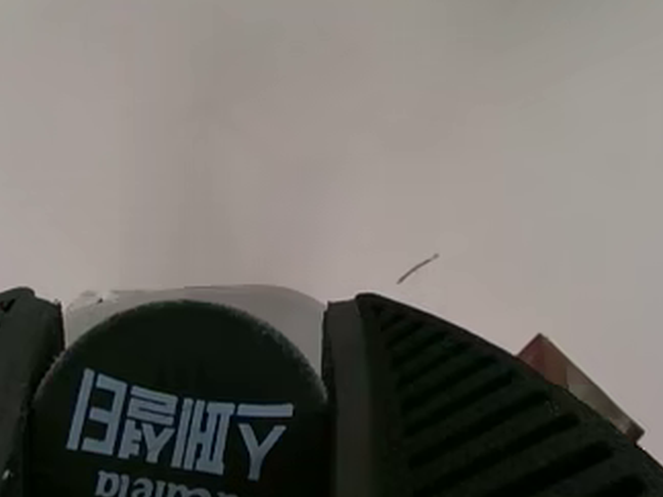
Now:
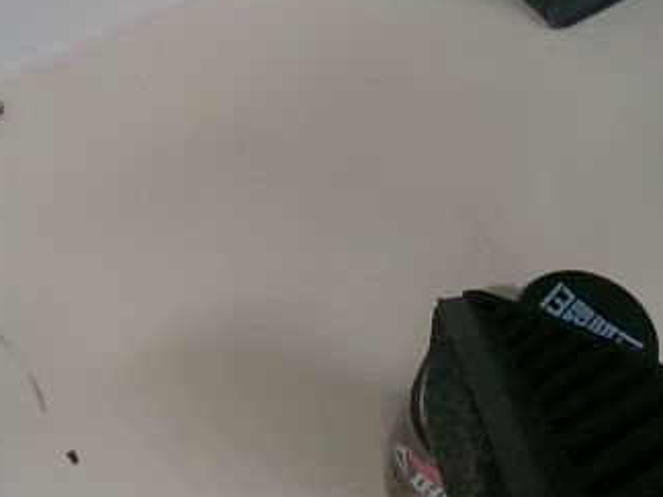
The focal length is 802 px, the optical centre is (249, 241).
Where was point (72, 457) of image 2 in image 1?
out of view
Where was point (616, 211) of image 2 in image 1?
[390, 82]
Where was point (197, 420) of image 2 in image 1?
out of view
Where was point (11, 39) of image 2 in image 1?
out of view
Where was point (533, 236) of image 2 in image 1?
[304, 129]
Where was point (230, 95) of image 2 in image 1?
out of view
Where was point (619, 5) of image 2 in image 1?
out of view
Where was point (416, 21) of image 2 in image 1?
out of view
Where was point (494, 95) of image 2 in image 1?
out of view
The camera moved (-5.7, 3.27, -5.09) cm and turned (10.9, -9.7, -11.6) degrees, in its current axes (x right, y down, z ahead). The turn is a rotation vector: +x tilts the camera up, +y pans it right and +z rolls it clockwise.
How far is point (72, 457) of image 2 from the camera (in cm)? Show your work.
In image 1: out of view, so can't triangulate
Estimated depth: about 36.0 cm
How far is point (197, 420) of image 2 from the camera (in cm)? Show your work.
In image 1: out of view, so can't triangulate
Estimated depth: about 36.8 cm
